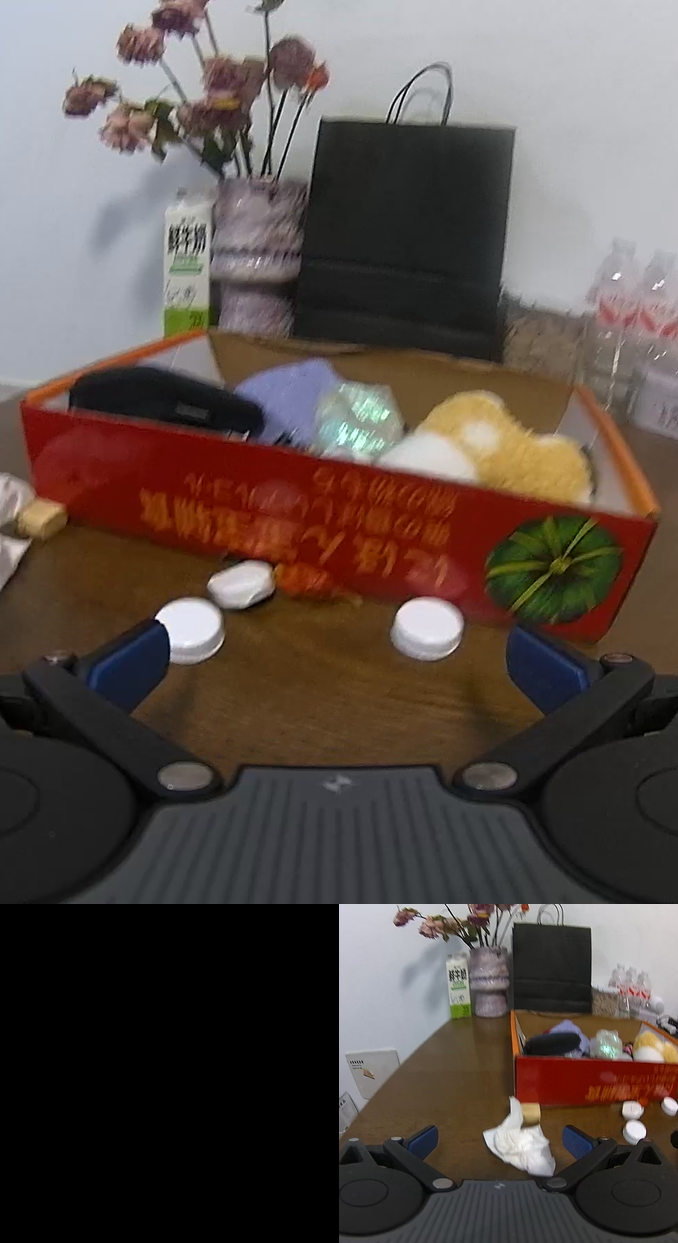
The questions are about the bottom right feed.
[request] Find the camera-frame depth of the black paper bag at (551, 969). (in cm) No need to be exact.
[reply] 55 centimeters
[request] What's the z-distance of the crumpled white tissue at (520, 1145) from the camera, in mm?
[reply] 173 millimeters
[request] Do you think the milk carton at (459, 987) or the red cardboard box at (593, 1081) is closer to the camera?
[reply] the red cardboard box
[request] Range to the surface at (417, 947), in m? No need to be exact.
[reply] 0.61 meters
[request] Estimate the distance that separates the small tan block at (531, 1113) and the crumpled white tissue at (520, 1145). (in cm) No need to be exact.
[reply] 5 centimeters
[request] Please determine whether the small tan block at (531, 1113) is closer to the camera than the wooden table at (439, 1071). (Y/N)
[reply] Y
